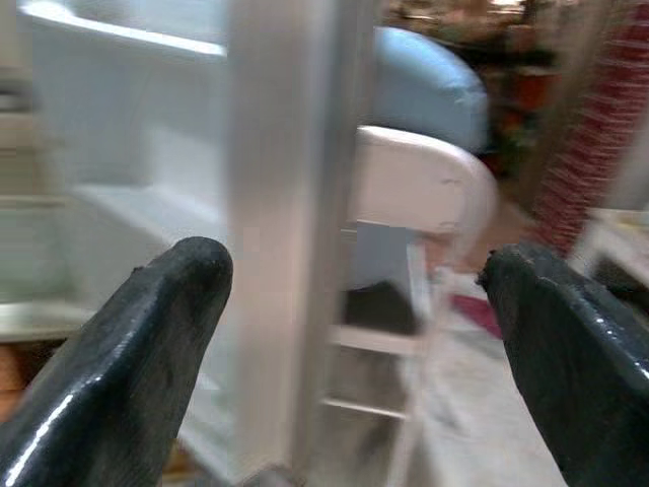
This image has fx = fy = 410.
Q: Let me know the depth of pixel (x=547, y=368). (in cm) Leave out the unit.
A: 7.5
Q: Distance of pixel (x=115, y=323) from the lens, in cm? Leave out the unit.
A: 6.3
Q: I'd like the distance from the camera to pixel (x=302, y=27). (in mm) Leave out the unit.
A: 292
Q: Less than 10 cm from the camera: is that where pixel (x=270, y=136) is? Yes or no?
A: no
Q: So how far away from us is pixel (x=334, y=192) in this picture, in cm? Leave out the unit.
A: 36.6
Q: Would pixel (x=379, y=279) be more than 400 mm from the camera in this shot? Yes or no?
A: yes
